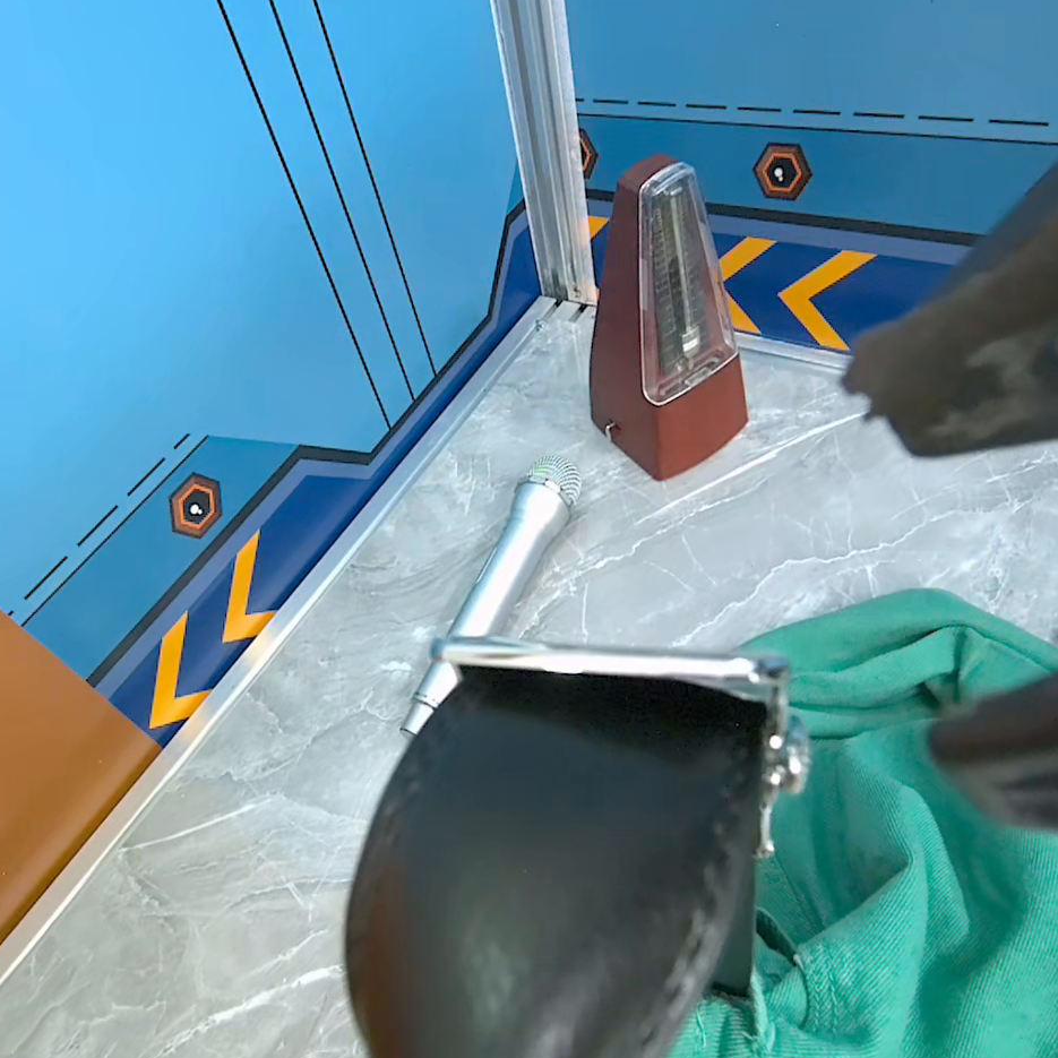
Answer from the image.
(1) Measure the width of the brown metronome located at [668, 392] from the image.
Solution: 99 millimeters
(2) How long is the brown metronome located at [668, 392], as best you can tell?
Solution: 205 millimeters
